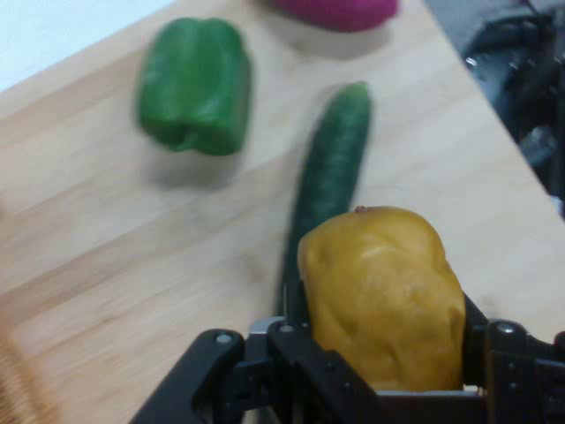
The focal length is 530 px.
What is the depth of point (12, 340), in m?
0.356
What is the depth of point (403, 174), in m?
0.365
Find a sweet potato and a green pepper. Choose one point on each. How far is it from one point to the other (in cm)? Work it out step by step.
Sweet potato: pixel (335, 13), depth ≈ 36.3 cm
Green pepper: pixel (196, 86), depth ≈ 31.9 cm
Gap across the image ≈ 10.5 cm
Depth gap = 36.3 − 31.9 = 4.4 cm
Straight-line distance = √(gap across the image² + depth gap²) = √(10.5² + 4.4²) = 11.4 cm
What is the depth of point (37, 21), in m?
0.392
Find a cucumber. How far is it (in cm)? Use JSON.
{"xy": [328, 181], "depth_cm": 32.1}
